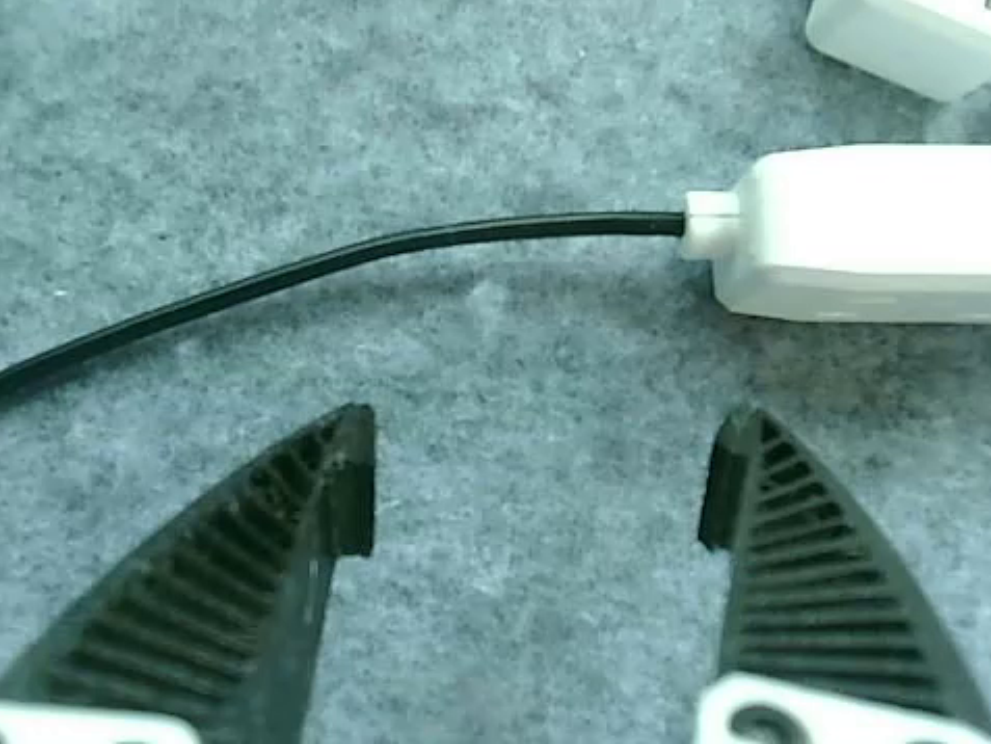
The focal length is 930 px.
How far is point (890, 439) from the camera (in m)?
0.148
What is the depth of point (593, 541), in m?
0.142
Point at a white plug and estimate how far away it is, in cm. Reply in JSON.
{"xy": [861, 233], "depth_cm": 12.9}
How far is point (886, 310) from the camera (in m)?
0.139
